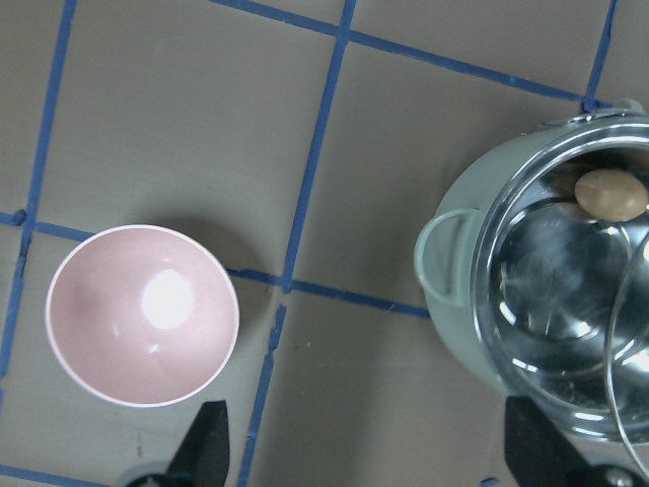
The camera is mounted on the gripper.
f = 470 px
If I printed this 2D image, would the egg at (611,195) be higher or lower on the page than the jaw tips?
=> In the 2D image, the egg at (611,195) appears higher than the jaw tips.
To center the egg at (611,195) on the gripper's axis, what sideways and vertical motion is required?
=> The gripper should go 22.6 centimetres right and 7.4 centimetres up.
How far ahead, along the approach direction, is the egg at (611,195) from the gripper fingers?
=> 24.0 centimetres or so.
